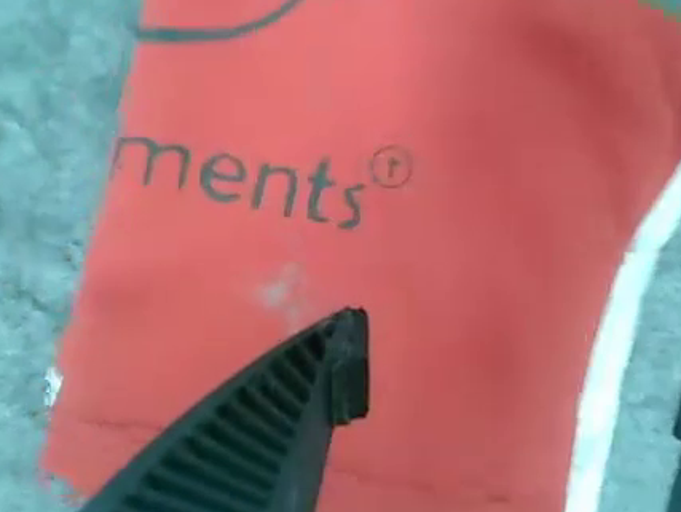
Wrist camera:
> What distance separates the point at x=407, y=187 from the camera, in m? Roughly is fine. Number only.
0.19
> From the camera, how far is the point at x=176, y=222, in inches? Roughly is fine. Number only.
8
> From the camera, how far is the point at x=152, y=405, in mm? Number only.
195
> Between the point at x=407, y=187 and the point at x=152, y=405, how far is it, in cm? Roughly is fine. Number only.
9
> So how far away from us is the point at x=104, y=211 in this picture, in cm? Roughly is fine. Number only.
19
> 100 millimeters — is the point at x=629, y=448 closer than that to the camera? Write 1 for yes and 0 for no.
0
